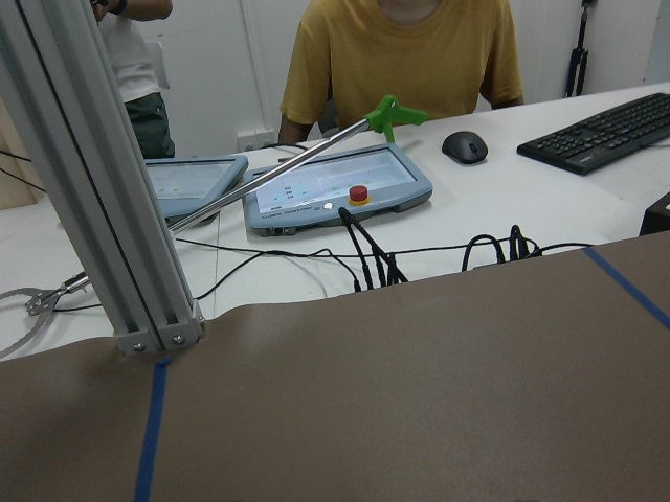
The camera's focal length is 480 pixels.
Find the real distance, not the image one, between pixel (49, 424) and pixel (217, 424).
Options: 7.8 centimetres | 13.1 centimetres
13.1 centimetres

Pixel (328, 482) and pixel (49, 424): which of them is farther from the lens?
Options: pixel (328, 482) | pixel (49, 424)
pixel (49, 424)

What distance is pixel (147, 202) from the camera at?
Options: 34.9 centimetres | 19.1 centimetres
34.9 centimetres

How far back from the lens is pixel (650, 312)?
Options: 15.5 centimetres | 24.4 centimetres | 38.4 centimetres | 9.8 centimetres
38.4 centimetres

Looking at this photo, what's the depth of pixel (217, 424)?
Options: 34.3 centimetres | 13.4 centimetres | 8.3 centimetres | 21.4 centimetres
34.3 centimetres

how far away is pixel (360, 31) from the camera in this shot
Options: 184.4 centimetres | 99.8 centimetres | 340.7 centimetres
99.8 centimetres

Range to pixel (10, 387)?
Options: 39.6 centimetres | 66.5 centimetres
39.6 centimetres

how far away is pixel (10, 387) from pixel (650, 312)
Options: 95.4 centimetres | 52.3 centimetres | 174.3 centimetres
52.3 centimetres

